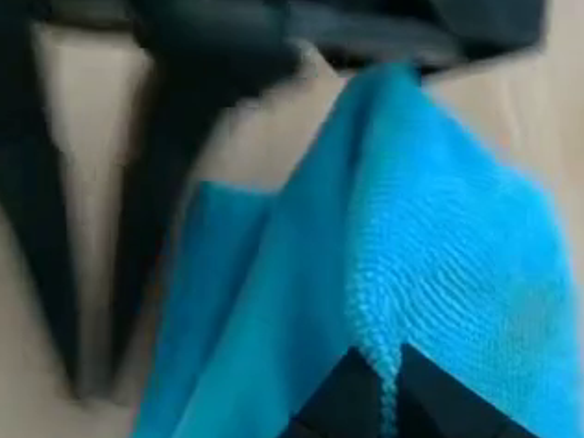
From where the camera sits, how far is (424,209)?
0.117 meters

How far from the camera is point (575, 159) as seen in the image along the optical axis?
23.2 cm

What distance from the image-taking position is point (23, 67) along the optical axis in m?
0.100

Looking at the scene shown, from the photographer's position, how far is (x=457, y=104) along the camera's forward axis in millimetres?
230

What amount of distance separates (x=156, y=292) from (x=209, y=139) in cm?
5.7

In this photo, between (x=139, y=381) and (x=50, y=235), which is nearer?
(x=50, y=235)

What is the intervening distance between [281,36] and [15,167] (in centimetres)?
5.2

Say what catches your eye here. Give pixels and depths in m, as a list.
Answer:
- blue towel [438, 281]: 0.112 m

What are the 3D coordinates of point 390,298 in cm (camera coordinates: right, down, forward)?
(1.7, 1.4, 10.3)

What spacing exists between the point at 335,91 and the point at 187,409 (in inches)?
4.95

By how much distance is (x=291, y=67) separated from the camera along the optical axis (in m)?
0.113

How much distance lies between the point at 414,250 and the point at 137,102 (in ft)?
0.190

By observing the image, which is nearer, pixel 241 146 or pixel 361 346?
pixel 361 346

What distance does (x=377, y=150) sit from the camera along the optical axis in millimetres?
124

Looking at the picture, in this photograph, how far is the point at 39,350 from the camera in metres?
0.145

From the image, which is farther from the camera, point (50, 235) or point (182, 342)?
point (182, 342)

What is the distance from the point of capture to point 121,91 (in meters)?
0.193

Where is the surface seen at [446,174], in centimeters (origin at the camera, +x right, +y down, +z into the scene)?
(3.3, -0.9, 12.7)
